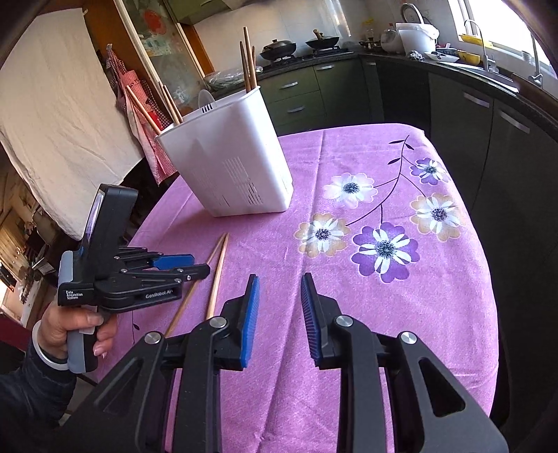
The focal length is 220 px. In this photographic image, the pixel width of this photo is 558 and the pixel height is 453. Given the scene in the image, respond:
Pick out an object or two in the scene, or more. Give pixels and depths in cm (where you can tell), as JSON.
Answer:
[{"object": "loose chopsticks", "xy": [218, 275], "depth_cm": 24.6}, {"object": "holder", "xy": [226, 163], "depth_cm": 23.8}, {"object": "red checked apron", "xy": [139, 114]}]

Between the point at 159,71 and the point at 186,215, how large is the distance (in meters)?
1.213

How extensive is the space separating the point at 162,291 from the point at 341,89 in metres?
1.814

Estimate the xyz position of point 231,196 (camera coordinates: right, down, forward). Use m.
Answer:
(-0.061, -0.045, 0.283)

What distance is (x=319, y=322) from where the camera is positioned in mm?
76

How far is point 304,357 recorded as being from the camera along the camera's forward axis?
157 mm

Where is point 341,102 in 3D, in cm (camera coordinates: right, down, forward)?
(52.7, -105.0, 148.7)

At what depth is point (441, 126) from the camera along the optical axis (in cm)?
66.2

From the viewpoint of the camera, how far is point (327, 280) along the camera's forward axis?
20.0 centimetres

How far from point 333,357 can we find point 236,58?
7.637 ft

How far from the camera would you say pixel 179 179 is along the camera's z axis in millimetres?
521

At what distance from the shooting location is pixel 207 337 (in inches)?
2.55

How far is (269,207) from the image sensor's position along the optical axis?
28.5 centimetres

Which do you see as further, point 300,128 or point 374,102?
point 300,128

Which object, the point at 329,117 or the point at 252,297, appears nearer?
the point at 252,297

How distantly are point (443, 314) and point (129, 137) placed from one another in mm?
1516

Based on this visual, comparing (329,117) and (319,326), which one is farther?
(329,117)

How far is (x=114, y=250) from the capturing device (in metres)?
0.141
